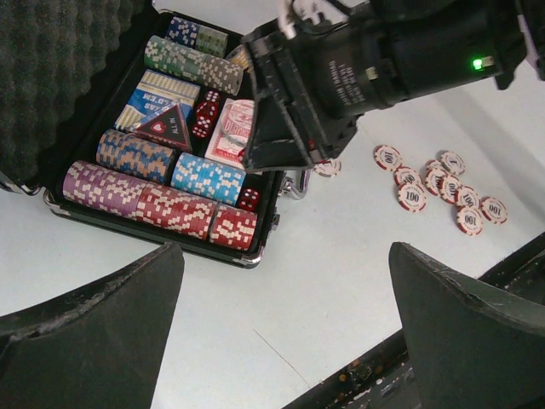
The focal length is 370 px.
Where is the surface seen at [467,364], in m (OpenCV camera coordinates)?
(0.045, 0.037, 0.082)

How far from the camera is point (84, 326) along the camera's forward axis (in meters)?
0.080

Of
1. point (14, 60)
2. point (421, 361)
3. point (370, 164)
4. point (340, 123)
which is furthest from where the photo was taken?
point (370, 164)

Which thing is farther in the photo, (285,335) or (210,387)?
(285,335)

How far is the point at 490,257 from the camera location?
0.452 m

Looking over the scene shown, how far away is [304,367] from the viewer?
1.142 feet

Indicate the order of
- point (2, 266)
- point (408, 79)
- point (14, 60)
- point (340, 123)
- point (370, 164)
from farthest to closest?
point (370, 164)
point (2, 266)
point (14, 60)
point (340, 123)
point (408, 79)

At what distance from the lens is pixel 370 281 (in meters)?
0.402

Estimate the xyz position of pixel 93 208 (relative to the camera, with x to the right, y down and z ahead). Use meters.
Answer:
(-0.166, 0.004, 0.345)

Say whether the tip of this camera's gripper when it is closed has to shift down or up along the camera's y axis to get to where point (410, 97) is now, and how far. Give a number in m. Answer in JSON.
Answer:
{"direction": "up", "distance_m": 0.083}

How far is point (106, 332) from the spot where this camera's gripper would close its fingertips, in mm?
76

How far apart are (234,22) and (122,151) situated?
0.969ft

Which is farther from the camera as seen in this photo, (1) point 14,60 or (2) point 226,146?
(2) point 226,146

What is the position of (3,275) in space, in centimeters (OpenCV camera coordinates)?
(-23.7, 6.3, 33.1)

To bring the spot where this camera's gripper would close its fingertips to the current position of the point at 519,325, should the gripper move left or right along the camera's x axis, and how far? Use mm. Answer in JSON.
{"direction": "right", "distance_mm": 41}

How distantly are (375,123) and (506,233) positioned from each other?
230mm

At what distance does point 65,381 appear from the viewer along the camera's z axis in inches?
2.89

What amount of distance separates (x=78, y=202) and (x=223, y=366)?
0.658ft

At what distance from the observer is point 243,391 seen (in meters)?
0.329

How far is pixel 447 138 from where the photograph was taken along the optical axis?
1.740ft

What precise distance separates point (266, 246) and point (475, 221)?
0.929 ft

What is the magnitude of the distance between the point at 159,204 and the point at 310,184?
0.599ft

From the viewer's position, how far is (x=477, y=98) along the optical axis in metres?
0.588

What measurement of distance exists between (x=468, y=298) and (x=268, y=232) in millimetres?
287

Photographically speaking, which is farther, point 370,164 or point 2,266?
point 370,164

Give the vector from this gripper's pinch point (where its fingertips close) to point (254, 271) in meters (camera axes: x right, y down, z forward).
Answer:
(-0.022, 0.051, 0.230)

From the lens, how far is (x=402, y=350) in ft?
1.235
